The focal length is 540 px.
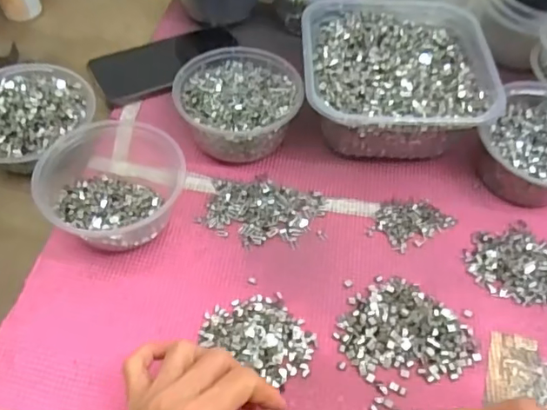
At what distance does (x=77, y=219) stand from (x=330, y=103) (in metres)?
0.234

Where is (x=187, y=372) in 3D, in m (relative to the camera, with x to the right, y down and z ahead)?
(-0.053, 0.103, 0.327)

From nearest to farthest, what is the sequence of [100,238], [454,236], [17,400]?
[17,400] < [100,238] < [454,236]

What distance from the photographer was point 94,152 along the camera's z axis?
1.659 ft

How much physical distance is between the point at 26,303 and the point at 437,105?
380 mm

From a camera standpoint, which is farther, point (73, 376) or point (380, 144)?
point (380, 144)

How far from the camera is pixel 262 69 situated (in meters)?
0.518

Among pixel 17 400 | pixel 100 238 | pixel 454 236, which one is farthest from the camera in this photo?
pixel 454 236

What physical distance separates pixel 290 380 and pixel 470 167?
26.8 centimetres

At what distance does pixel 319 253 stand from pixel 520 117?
0.765 feet

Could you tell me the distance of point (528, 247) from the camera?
45.6 centimetres

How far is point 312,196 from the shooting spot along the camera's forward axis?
0.486 meters

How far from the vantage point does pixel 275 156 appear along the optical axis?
0.512 m

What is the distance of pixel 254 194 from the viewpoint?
1.568ft

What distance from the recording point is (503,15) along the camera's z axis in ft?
1.881

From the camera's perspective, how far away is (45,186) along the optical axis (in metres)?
0.411

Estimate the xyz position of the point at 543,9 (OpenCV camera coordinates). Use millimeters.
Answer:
(263, -190, 536)

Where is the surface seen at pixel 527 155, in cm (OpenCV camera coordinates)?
(22.6, -4.3, 48.3)

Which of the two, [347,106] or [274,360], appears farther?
[347,106]

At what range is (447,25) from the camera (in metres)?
0.549

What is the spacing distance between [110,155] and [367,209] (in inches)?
9.58

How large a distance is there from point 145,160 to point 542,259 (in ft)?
1.153

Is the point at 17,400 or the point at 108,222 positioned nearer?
the point at 17,400
